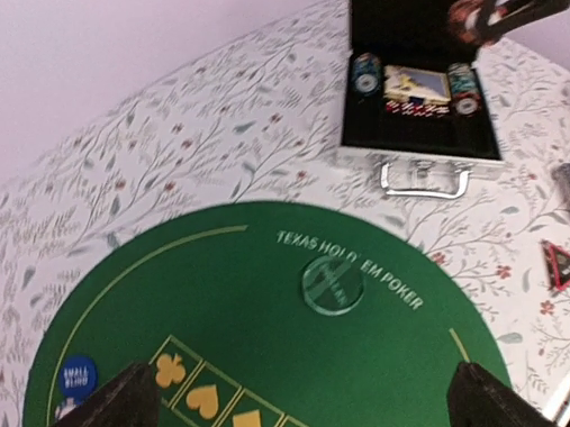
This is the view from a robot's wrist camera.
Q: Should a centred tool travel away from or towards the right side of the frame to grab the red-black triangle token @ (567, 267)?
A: Towards.
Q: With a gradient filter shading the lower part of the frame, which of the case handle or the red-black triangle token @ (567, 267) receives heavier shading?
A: The red-black triangle token.
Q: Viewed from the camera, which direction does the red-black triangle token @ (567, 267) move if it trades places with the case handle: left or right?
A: Left.
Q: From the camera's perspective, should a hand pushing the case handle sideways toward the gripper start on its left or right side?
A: Right.
